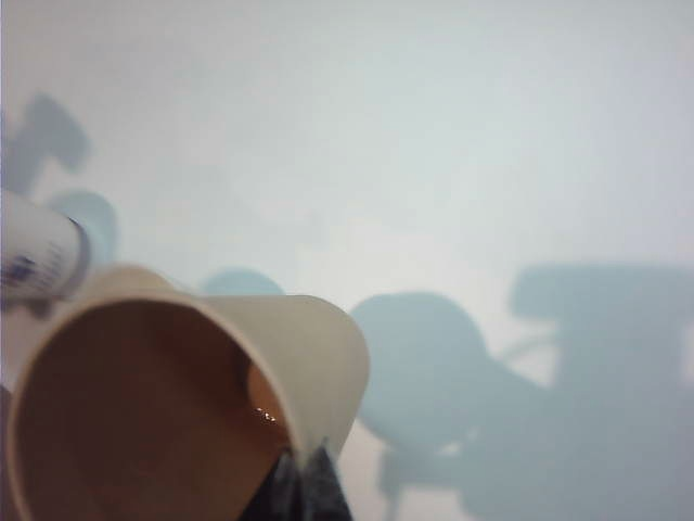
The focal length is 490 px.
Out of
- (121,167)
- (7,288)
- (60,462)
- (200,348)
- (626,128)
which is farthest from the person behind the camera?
(121,167)

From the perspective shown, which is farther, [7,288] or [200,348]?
[7,288]

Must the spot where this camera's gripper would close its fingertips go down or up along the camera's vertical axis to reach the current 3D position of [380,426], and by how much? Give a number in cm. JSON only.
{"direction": "down", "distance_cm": 5.1}

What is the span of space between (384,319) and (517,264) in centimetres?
7.5

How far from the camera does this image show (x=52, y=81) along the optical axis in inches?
13.79

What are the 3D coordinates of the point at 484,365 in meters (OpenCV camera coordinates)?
(0.066, 0.054, 0.249)

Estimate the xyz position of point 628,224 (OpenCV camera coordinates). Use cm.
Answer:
(13.1, -1.7, 23.6)

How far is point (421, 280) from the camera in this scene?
262 millimetres

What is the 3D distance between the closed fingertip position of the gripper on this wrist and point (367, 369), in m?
0.165

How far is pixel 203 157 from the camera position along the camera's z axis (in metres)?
0.308

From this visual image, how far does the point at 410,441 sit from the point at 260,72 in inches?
9.02

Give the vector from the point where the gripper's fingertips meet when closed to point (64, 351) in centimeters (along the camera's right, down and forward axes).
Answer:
(-6.1, -1.5, 2.4)

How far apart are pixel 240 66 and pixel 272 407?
21.4 cm

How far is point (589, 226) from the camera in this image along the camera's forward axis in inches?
9.47

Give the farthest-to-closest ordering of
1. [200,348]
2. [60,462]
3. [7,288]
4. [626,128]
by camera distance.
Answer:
1. [7,288]
2. [626,128]
3. [200,348]
4. [60,462]

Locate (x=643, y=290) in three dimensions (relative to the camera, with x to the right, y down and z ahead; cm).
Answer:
(13.6, 1.5, 23.2)

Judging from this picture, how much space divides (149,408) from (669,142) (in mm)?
247

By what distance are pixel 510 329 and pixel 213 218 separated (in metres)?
0.183

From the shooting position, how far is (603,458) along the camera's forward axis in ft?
0.756

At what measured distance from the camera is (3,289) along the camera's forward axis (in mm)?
289

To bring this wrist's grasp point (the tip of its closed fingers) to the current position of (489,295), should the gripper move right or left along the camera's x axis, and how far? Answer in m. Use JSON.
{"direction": "right", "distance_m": 0.078}

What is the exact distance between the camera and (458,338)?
0.254 metres

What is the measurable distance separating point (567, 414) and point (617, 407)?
0.072ft

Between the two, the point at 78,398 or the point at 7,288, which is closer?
the point at 78,398

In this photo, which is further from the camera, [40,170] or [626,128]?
[40,170]

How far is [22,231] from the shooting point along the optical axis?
0.284m

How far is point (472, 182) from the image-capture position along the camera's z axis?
0.259 m
